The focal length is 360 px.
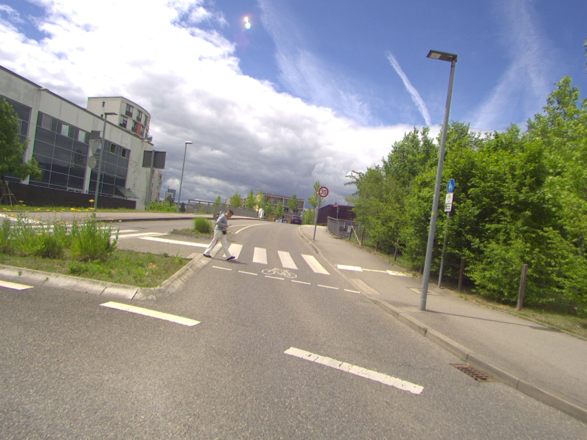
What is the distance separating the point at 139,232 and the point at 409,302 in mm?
11985

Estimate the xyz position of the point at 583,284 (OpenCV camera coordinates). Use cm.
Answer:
(588, 126, 720)

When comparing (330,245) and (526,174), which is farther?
(330,245)

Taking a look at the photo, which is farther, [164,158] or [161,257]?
[164,158]

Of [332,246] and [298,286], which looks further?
[332,246]

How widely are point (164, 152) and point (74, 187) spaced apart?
17387 mm

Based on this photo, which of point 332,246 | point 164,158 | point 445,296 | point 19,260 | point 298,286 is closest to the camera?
point 19,260

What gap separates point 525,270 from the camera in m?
8.31

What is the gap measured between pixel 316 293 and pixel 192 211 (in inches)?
1110

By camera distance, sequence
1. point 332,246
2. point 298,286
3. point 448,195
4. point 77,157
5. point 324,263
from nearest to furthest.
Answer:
point 298,286, point 448,195, point 324,263, point 332,246, point 77,157

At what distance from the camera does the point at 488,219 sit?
10435mm

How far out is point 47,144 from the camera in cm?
3394

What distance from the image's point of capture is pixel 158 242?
42.2 ft

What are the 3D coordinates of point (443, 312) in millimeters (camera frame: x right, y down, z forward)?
(3100, 1840, 7395)

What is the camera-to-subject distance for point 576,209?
8.36m

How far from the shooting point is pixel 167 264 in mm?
8489

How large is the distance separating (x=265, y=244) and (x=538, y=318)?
1173cm

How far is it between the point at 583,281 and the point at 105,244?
9.80m

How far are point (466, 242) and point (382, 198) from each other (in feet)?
32.3

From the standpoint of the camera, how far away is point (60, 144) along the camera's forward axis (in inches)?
1401

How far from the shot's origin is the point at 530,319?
740 cm

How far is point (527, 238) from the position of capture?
9430 mm

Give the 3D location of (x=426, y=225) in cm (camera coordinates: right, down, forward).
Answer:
(429, 17, 1162)
